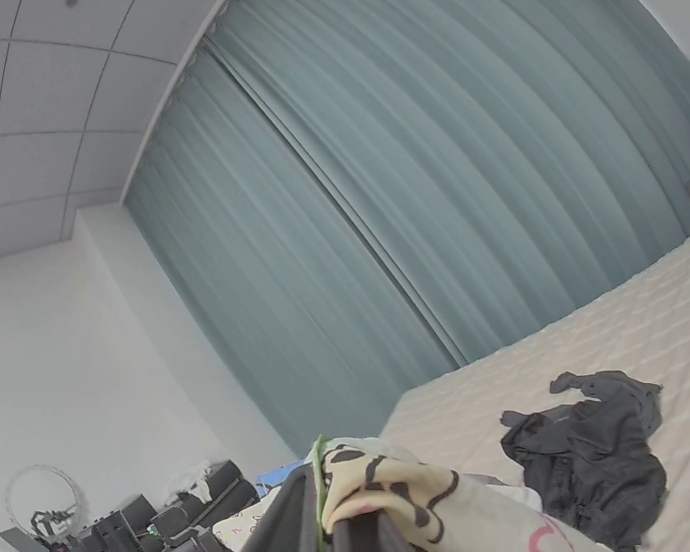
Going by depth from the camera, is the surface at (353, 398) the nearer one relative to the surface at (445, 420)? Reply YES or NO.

NO

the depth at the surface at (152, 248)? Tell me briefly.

The surface at (152, 248) is at a depth of 2.45 m.

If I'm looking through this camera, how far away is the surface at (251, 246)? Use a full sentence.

Looking through the camera, the surface at (251, 246) is about 1.95 m away.

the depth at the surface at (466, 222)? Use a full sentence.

Judging by eye, the surface at (466, 222) is 1.41 m from the camera.

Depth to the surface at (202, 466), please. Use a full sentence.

The surface at (202, 466) lies at roughly 1.94 m from the camera.

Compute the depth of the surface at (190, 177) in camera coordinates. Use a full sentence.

The z-distance from the camera to the surface at (190, 177) is 2.05 m.

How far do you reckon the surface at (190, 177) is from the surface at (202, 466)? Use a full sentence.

distance from the surface at (190, 177) to the surface at (202, 466) is roughly 2.10 m

